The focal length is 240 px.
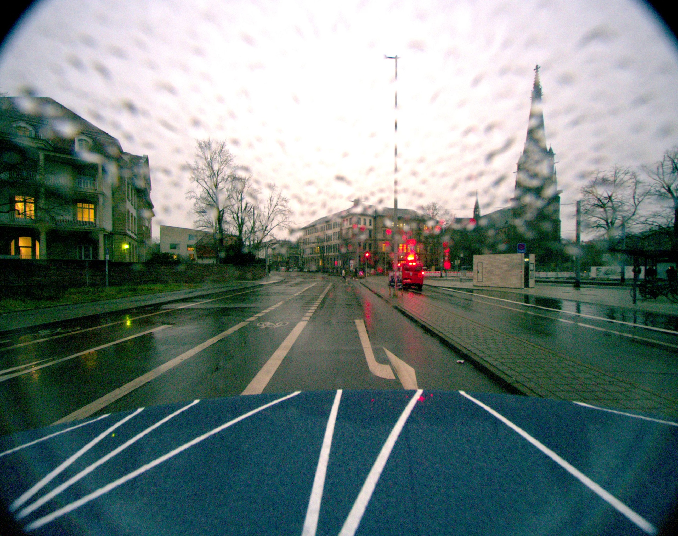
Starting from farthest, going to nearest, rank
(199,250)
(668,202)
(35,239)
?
(199,250) > (668,202) > (35,239)

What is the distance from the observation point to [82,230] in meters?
27.2

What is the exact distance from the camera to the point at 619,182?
43.6m

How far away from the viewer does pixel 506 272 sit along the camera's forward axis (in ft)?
63.0

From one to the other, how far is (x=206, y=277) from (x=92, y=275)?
373 inches

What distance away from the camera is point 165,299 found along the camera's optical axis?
44.2 ft

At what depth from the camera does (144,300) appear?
13042mm

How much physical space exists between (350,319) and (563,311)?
8.60 metres

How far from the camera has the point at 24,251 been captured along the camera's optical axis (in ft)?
94.4

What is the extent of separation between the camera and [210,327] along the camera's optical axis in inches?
289

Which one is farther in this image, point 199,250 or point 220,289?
point 199,250

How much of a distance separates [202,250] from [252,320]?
62966 mm

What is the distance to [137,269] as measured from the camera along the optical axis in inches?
906

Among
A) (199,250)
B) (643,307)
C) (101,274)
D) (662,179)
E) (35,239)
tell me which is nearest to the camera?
(643,307)

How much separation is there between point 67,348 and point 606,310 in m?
17.6

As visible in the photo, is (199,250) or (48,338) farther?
(199,250)

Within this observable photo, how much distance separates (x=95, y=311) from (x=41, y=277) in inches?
655

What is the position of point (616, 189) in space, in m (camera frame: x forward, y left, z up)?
(44.18, -51.33, 15.02)

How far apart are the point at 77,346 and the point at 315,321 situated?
5.84 meters

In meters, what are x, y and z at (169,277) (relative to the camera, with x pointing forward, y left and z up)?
(25.07, 18.02, -0.68)

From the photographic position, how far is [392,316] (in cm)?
814

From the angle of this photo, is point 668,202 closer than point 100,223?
No

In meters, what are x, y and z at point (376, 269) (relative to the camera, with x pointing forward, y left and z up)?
(73.78, -11.06, 0.29)
